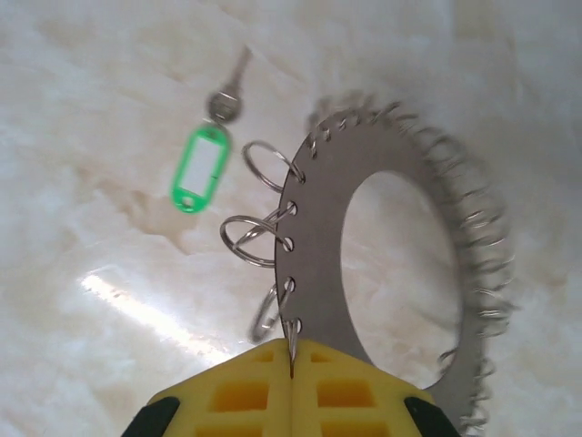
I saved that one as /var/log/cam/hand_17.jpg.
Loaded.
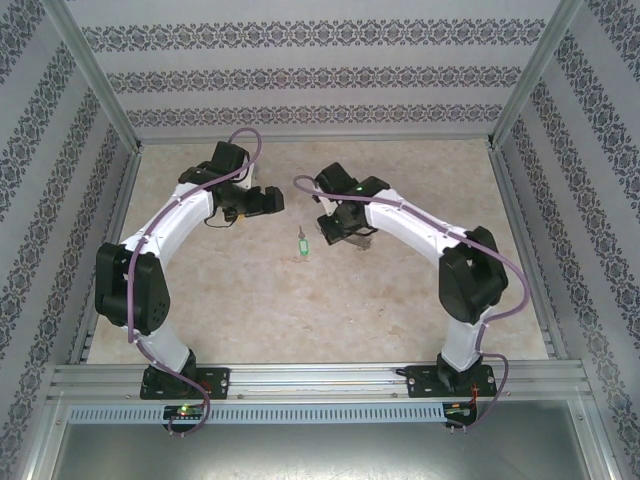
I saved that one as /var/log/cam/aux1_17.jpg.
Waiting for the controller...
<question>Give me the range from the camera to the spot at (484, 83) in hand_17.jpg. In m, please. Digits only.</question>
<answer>0.187</answer>
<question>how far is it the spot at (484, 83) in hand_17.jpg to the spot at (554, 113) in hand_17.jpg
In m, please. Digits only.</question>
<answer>0.040</answer>
